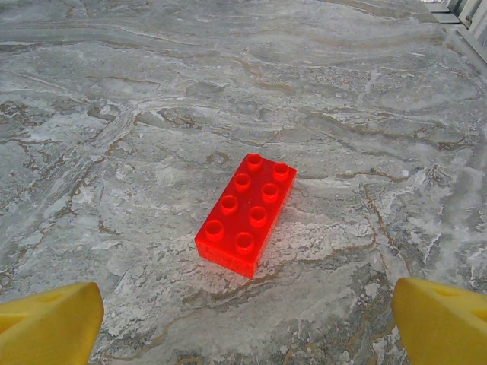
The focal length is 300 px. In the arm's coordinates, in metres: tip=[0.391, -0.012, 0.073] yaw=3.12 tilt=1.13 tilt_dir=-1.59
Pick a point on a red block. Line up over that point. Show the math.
Red block: pixel (232, 237)
Where the gripper would land: (247, 336)
Error right in the image ~ -0.007 m
Error up in the image ~ 0.040 m
Image right, in the arm's axes = (cos(yaw), sin(yaw)) = (cos(3.12), sin(3.12)) = (-1.000, 0.022)
Image up, in the arm's axes = (-sin(yaw), cos(yaw)) = (-0.022, -1.000)
Move = error right * image right + error up * image up = -0.007 * (-1.000, 0.022) + 0.040 * (-0.022, -1.000) = (0.006, -0.040) m
Target = tip + move = (0.391, -0.012) + (0.006, -0.040) = (0.397, -0.052) m
Distance to move = sqrt(0.006**2 + (-0.040)**2) = 0.040 m
Lined up already (within 0.02 m)? 0.040 >= 0.02, so no
